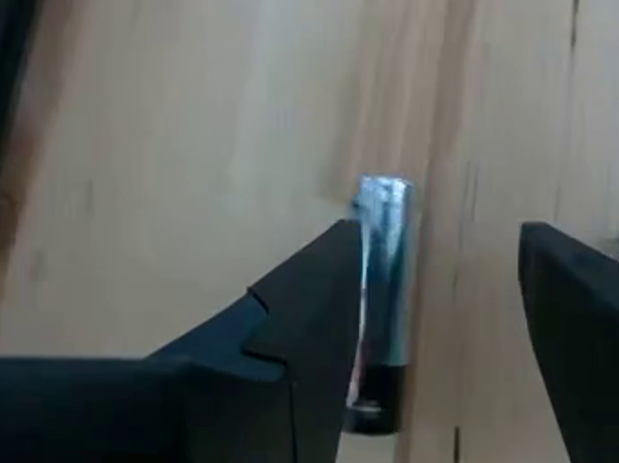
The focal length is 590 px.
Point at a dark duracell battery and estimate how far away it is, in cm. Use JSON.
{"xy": [381, 206], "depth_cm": 12.6}
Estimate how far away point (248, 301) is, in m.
0.07
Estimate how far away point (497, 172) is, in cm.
13.0
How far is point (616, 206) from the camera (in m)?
0.13
